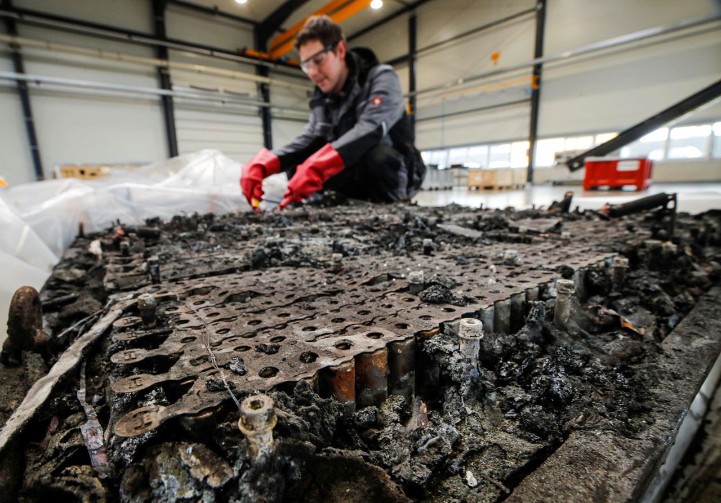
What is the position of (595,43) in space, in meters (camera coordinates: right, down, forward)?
(6.06, -5.37, 9.11)

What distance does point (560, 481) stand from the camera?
59cm

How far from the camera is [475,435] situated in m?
0.71

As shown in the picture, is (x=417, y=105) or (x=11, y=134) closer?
(x=11, y=134)

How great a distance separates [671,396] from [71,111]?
12065 mm

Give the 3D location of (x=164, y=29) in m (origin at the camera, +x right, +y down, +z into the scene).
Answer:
(-5.67, -6.44, 10.20)

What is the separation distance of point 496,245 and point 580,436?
1415 mm

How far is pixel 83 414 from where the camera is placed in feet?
2.42

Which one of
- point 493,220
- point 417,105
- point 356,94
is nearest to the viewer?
point 493,220

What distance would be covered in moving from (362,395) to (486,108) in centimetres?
1253

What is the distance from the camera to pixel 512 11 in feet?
34.3

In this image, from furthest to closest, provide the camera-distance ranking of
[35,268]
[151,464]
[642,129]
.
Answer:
[642,129] → [35,268] → [151,464]

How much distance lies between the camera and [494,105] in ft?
37.1

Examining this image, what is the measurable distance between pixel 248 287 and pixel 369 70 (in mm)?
3986

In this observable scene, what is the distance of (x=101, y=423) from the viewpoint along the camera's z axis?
2.31 feet

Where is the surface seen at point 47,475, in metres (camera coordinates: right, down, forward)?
(-0.51, 0.36, 0.57)

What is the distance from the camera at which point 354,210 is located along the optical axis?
3678 mm

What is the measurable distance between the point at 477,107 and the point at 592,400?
41.2ft

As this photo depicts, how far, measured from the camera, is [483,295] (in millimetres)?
1078

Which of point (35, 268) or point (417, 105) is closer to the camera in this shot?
point (35, 268)

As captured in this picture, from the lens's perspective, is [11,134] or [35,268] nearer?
[35,268]

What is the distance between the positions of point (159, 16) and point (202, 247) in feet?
37.6

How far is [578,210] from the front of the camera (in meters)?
3.45
